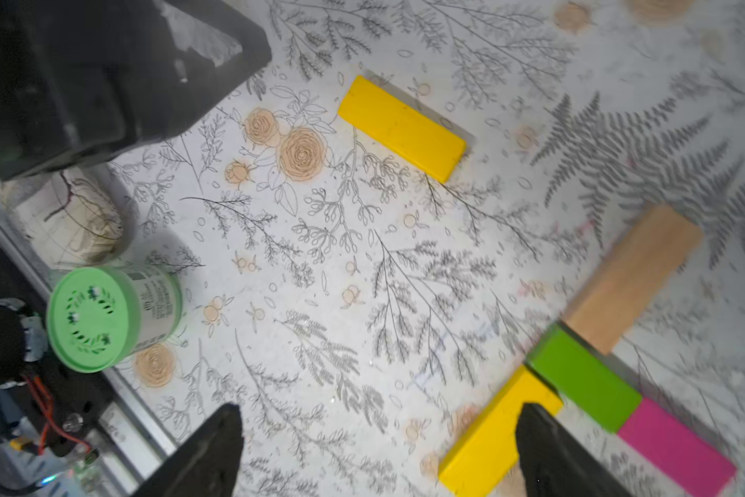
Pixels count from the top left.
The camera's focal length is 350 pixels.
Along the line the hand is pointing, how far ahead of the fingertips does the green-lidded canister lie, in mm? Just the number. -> 126
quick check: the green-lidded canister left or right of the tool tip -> left
